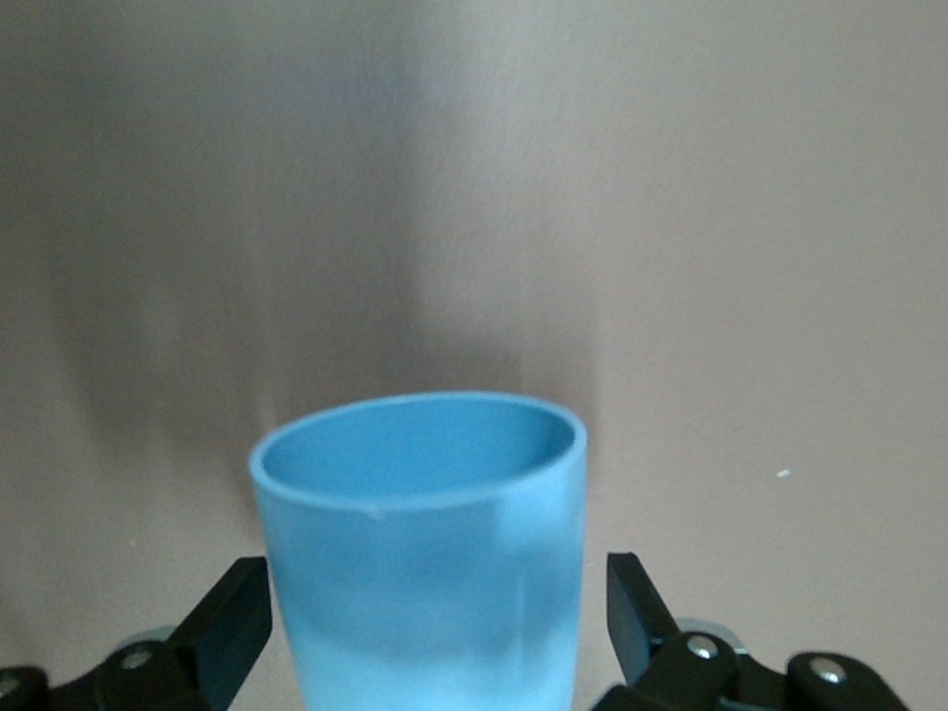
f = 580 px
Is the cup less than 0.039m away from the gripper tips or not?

No.

